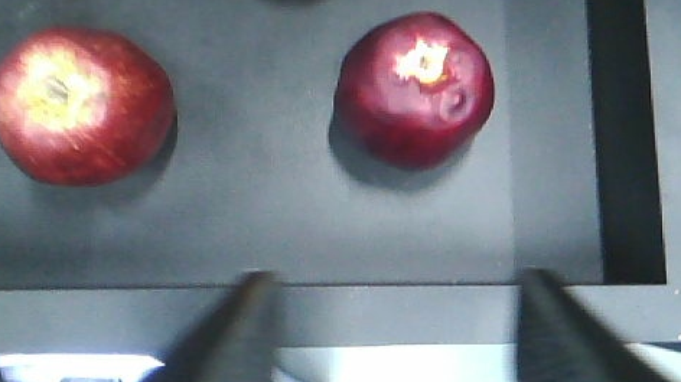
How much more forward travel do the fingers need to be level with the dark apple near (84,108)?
180 millimetres in the pointing direction.
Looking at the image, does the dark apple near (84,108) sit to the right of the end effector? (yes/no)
No
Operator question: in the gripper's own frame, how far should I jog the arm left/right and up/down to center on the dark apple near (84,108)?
The gripper should go 126 millimetres to the left and 20 millimetres down.
